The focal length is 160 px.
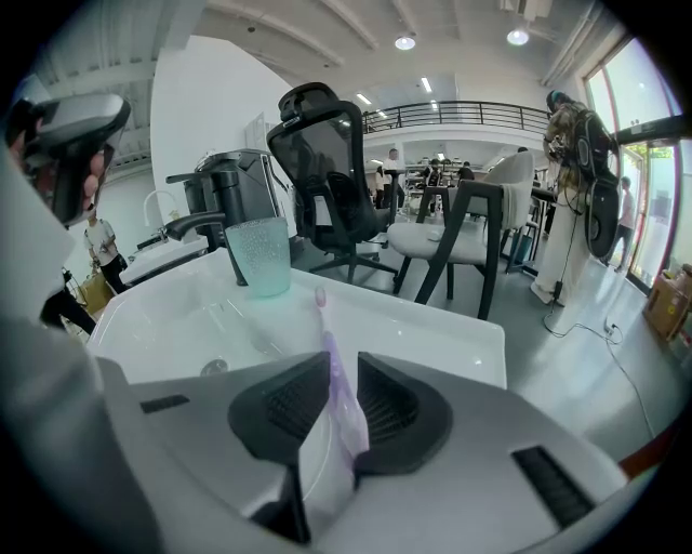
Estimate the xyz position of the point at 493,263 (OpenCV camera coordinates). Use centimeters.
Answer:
(41.0, -2.9, 35.8)

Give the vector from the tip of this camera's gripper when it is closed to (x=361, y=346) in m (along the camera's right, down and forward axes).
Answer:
(0.021, 0.009, 0.025)

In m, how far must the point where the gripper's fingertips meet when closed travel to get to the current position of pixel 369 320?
0.060

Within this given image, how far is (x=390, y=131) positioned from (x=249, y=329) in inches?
225.96

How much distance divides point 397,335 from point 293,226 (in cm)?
161.3

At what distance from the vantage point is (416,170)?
4141 millimetres

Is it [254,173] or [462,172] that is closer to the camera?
[254,173]

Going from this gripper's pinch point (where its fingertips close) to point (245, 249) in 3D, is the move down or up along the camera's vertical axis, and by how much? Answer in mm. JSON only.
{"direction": "up", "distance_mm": 82}

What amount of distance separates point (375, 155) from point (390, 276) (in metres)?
4.888

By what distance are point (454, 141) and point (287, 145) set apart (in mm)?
5287

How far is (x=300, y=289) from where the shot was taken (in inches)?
8.61

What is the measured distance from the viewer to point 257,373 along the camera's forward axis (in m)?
0.065

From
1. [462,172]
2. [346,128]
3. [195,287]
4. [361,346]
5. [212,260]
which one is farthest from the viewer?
[462,172]

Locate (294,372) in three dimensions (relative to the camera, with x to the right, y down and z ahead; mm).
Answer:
(-25, 50, 73)

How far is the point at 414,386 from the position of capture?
6.2 cm

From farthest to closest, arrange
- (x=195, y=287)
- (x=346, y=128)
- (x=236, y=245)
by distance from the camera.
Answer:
1. (x=346, y=128)
2. (x=195, y=287)
3. (x=236, y=245)

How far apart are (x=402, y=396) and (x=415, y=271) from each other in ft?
4.216

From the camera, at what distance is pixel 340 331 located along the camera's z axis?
15.0 centimetres

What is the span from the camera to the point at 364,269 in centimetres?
127.8

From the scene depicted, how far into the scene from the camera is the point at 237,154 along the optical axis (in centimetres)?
87.9

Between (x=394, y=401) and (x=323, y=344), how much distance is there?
0.084 metres

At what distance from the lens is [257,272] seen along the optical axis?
0.191 meters

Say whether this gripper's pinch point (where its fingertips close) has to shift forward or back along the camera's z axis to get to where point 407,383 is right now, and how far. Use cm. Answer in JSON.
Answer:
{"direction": "back", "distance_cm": 4.2}

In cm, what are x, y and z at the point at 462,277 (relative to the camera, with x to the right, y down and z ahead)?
(85.9, 2.6, 104.6)

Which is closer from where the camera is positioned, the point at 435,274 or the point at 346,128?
the point at 435,274

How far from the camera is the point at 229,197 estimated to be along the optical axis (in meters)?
0.193
